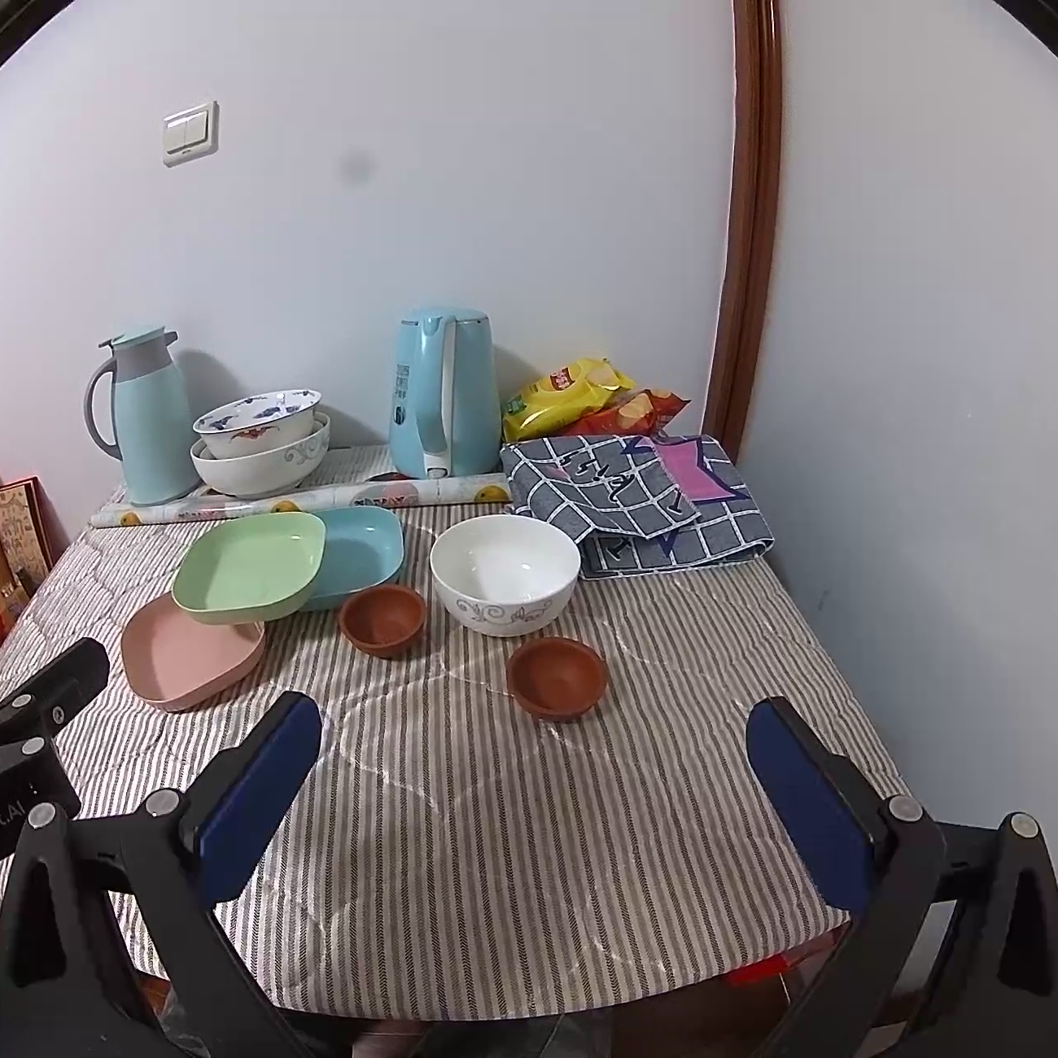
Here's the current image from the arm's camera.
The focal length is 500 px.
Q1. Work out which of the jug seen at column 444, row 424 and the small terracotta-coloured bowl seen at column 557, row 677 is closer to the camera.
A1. The small terracotta-coloured bowl

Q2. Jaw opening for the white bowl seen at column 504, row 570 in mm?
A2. Around 118mm

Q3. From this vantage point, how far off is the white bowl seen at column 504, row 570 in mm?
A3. Around 453mm

